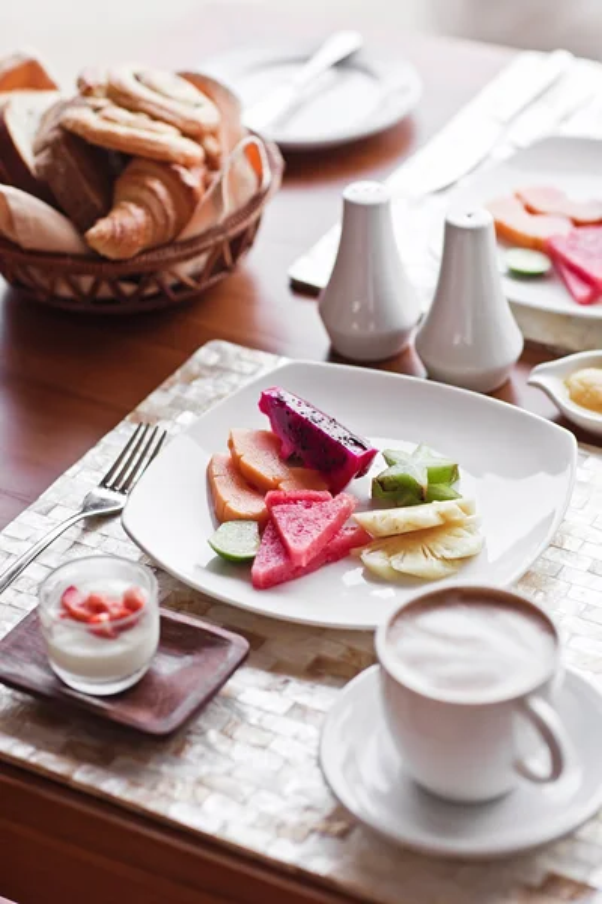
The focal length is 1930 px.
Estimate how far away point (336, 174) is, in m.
1.383
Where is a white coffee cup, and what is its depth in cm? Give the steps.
Pixel: (468, 725)
Edges: (377, 633), (545, 782)
Apparent span = sqrt((545 - 377)**2 + (782 - 633)**2) = 225 px
True span ~ 9.4 cm
Depth = focal length * true span / apparent span = 1930 * 9.4 / 225 = 80.6 cm
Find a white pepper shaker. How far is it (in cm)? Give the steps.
Pixel: (470, 309)
Edges: (468, 210), (470, 387)
Apparent span = sqrt((470 - 468)**2 + (387 - 210)**2) = 177 px
True span ~ 10.1 cm
Depth = focal length * true span / apparent span = 1930 * 10.1 / 177 = 110.1 cm
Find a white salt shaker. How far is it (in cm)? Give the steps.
Pixel: (367, 280)
Edges: (366, 183), (370, 360)
Apparent span = sqrt((370 - 366)**2 + (360 - 183)**2) = 177 px
True span ~ 10.4 cm
Depth = focal length * true span / apparent span = 1930 * 10.4 / 177 = 113.4 cm
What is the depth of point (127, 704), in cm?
88.1
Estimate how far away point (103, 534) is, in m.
1.010
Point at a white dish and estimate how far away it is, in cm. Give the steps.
Pixel: (386, 416)
Edges: (124, 520), (575, 457)
Apparent span = sqrt((575 - 124)**2 + (520 - 457)**2) = 455 px
True span ~ 24.2 cm
Depth = focal length * true span / apparent span = 1930 * 24.2 / 455 = 102.7 cm
